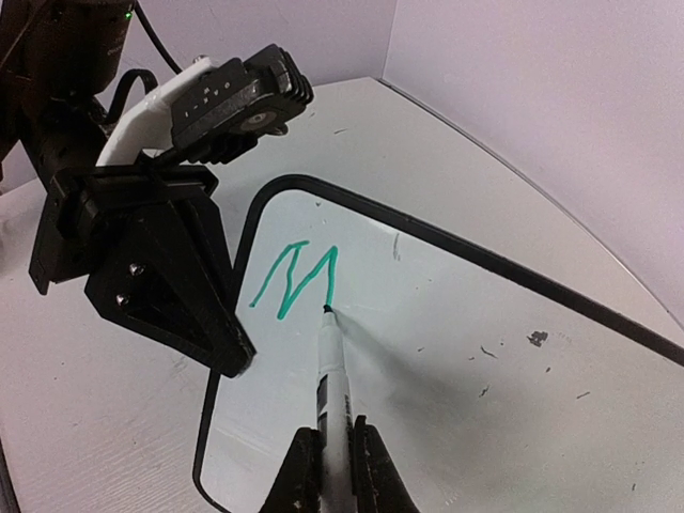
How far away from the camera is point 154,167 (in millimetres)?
142

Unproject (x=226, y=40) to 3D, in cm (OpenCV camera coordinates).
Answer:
(-16.3, -33.0, 47.6)

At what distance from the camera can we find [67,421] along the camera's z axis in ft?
0.738

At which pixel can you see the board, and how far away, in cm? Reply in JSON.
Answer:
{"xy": [460, 354], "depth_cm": 11.7}

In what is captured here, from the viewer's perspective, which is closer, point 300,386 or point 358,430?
point 358,430

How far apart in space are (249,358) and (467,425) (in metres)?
0.091

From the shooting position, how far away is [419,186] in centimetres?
46.0

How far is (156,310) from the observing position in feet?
0.494

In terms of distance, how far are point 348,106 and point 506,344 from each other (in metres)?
0.555

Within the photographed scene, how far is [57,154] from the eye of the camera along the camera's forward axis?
0.134 metres

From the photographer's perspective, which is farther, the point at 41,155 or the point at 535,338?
the point at 41,155

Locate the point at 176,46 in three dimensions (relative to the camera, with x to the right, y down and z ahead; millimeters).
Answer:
(-224, -302, 435)

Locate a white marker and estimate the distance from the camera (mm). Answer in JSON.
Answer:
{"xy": [333, 374], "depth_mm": 105}

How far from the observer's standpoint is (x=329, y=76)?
2.116 feet

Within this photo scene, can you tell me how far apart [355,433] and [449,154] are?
20.07 inches

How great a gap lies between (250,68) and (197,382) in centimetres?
24.3

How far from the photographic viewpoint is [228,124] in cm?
11.3

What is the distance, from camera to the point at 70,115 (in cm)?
14.0

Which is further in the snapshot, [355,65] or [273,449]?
[355,65]
